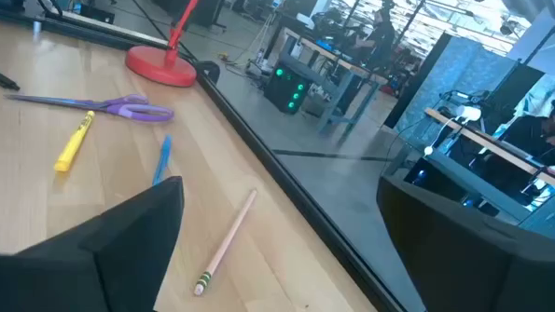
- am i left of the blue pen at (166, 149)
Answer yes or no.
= no
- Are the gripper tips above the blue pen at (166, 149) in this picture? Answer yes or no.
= no
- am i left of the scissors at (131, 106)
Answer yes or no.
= no
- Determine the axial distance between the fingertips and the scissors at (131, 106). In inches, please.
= 13.8
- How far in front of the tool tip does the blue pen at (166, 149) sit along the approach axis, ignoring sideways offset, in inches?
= 11.1
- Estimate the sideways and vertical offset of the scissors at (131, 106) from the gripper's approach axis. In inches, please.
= 7.8 left, 2.0 down
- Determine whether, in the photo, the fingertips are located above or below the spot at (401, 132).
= below
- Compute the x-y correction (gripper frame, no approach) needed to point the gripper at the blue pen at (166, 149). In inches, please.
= 5.1 left, 3.6 down
